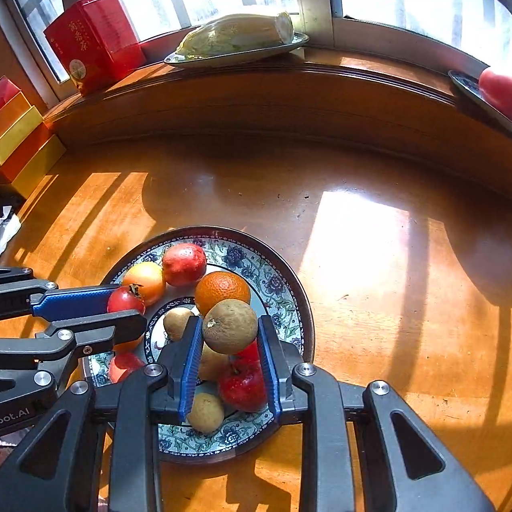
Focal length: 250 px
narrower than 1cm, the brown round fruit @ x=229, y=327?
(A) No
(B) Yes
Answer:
(A) No
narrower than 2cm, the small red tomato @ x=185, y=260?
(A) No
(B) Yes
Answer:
(A) No
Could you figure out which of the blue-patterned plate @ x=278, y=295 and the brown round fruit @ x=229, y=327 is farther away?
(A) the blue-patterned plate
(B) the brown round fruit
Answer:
(A) the blue-patterned plate
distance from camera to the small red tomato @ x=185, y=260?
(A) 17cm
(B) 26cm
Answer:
(A) 17cm
